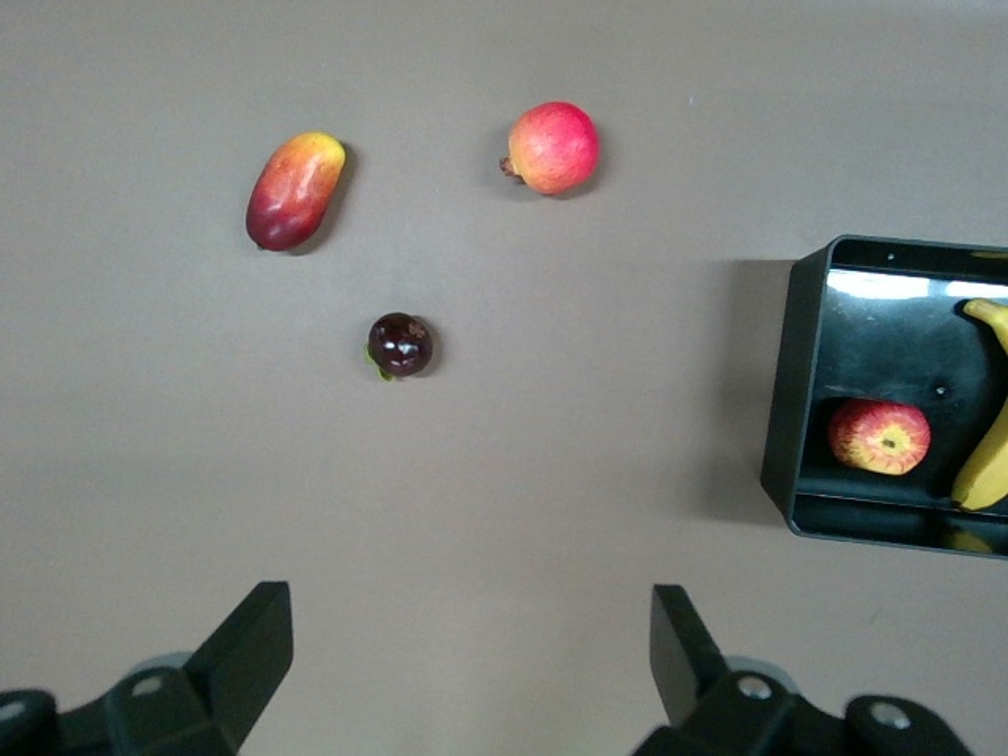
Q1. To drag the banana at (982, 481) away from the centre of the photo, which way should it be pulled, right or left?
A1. right

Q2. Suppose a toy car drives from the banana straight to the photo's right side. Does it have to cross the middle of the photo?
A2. no

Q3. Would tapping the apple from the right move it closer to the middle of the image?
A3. yes

